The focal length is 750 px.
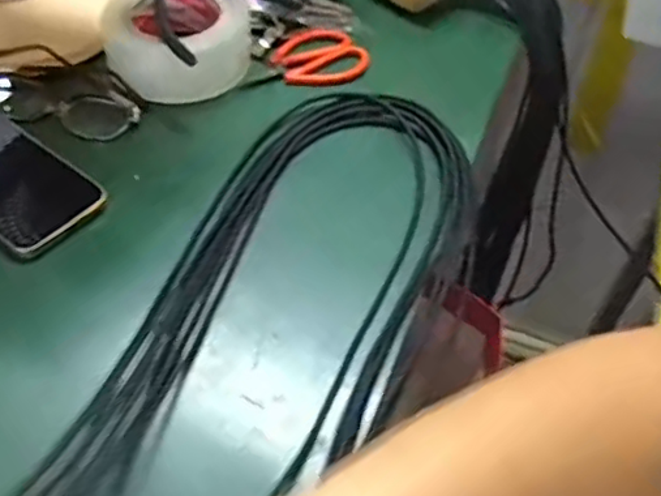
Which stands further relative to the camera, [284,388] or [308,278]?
[308,278]

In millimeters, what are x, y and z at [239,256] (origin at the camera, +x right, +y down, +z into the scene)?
(-61, 6, 497)

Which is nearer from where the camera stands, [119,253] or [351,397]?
[351,397]

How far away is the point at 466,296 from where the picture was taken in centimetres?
63.3

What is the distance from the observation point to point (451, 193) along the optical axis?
545 millimetres

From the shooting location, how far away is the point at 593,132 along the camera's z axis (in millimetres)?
1108

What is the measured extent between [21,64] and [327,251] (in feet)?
0.987

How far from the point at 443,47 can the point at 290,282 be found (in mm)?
339

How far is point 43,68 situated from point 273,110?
189mm

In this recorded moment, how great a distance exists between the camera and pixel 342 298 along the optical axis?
48.2 cm

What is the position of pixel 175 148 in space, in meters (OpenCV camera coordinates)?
(-0.120, -0.077, 0.572)

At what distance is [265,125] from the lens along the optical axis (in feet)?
1.903

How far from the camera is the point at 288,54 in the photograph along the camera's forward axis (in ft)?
2.111

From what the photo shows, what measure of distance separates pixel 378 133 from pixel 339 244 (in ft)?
0.379

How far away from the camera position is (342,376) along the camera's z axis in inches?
17.47

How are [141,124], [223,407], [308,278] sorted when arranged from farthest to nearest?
[141,124] → [308,278] → [223,407]

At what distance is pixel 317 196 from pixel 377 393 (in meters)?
0.159

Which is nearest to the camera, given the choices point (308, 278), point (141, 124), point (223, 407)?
point (223, 407)

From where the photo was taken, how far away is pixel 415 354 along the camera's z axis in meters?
0.476

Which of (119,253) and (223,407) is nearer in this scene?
(223,407)

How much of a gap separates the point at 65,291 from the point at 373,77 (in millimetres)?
396

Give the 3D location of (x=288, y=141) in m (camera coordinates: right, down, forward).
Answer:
(-0.032, -0.080, 0.565)

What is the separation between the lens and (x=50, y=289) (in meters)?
0.502
